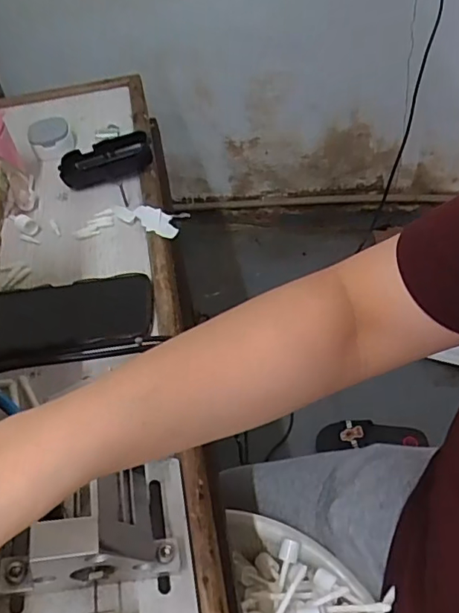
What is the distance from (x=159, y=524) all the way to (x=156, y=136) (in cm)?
64.0

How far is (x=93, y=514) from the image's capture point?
30.0 cm

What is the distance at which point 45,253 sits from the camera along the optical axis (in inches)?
23.55

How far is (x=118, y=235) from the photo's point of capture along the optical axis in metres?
0.605

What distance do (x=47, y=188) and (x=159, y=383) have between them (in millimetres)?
484

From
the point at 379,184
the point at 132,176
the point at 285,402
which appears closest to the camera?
the point at 285,402

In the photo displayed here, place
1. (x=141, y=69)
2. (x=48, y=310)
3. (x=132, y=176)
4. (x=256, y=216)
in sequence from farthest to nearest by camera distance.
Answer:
1. (x=256, y=216)
2. (x=141, y=69)
3. (x=132, y=176)
4. (x=48, y=310)

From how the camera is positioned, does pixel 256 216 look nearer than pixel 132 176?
No

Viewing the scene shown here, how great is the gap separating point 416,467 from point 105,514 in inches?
13.13

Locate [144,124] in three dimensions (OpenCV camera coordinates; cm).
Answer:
(-11.6, -24.8, 73.9)

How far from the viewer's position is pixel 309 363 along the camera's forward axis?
296 millimetres

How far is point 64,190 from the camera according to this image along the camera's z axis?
2.156 feet

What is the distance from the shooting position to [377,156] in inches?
57.19

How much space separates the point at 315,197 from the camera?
5.326 feet

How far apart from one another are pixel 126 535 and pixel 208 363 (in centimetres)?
12.7

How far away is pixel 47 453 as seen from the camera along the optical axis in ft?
0.722

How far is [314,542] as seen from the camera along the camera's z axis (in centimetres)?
53.2

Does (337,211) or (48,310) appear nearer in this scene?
(48,310)

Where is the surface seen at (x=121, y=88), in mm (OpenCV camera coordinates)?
(-162, -328, 817)

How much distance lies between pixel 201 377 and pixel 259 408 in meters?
0.046

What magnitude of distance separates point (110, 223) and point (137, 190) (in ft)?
0.192

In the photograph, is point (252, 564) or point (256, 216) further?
point (256, 216)

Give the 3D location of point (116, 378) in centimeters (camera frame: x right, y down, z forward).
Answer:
(-5.3, 3.4, 25.1)
